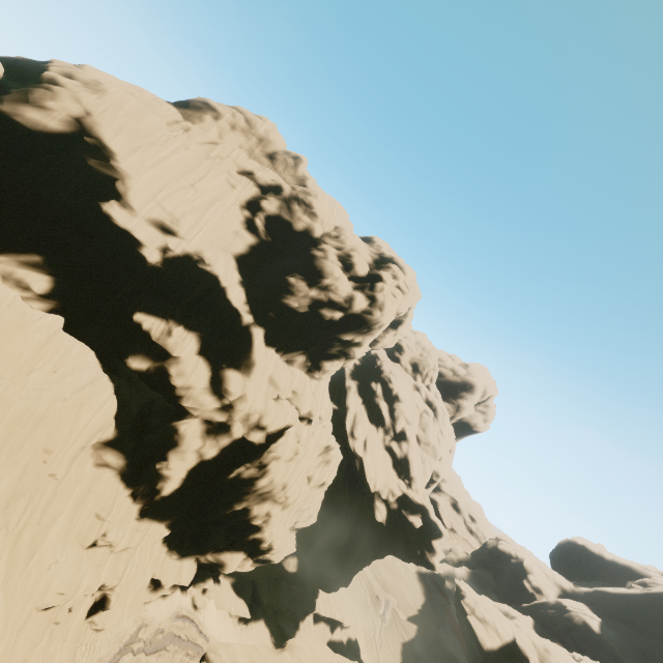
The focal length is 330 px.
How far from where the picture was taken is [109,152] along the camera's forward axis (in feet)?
79.5

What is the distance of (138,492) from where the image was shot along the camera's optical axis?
23.1 m

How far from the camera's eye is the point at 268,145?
128 ft

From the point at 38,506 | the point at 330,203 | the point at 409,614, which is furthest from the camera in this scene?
the point at 409,614

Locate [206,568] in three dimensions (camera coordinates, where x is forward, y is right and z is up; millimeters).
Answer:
(27906, -10508, -19927)

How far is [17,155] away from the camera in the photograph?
2328 cm

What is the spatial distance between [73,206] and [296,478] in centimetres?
2742

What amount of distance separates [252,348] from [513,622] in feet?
196

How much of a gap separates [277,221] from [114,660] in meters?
36.0

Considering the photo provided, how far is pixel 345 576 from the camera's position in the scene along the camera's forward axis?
1662 inches

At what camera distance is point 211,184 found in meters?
31.2

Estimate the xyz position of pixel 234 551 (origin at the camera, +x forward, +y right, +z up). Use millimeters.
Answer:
(28938, -8455, -19216)

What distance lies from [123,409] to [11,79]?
2583 cm

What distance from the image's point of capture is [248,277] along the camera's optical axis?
31.2 meters

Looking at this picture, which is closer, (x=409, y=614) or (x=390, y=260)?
(x=390, y=260)

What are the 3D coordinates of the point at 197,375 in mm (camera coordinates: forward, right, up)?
(26172, -10591, -3476)

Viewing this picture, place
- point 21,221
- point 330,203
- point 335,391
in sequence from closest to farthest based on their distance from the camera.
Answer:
1. point 21,221
2. point 330,203
3. point 335,391

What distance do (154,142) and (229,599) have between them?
142 feet

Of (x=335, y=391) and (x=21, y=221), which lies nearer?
(x=21, y=221)

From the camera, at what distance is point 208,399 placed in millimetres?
25594

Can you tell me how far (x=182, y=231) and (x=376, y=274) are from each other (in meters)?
18.9

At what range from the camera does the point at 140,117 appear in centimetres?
2662

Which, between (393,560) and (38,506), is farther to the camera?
(393,560)
